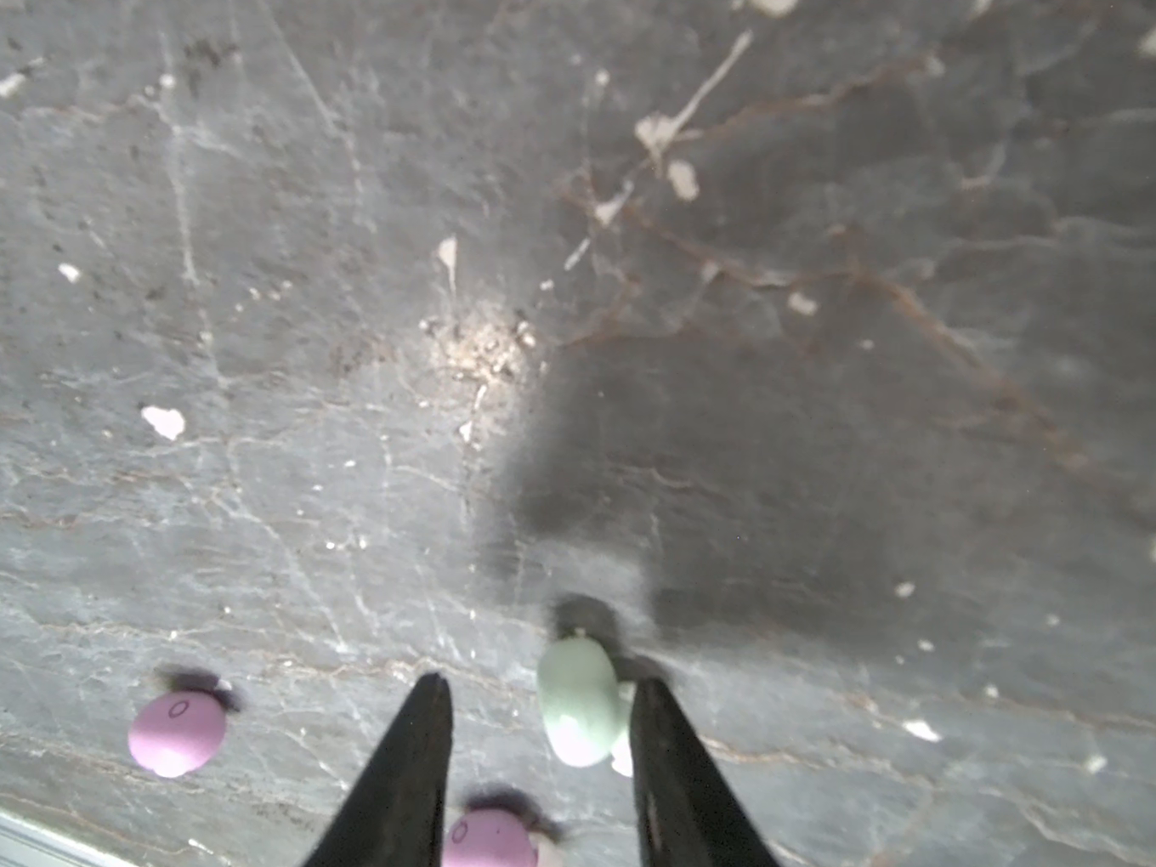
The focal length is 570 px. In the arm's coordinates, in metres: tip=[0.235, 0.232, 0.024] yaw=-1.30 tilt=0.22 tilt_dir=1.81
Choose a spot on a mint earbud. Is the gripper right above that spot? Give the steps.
Mint earbud: at (579, 700)
Going straight down, the gripper lands at: (550, 649)
Error right in the image ≈ 0.006 m
Error up in the image ≈ -0.005 m
Image right, in the arm's axes = (cos(yaw), sin(yaw)) = (cos(-1.30), sin(-1.30)) = (0.267, -0.964)
Image up, in the arm's axes = (-sin(yaw), cos(yaw)) = (0.964, 0.267)
Move = error right × image right + error up × image up = 0.006 × (0.267, -0.964) + (-0.005) × (0.964, 0.267) = (-0.003, -0.007) m
New position = tip + move = (0.235, 0.232) + (-0.003, -0.007) = (0.232, 0.225) m
Distance to move = √((-0.003)² + (-0.007)²) = 0.008 m
Lined up (within 0.02 m)? 0.008 < 0.02, so yes
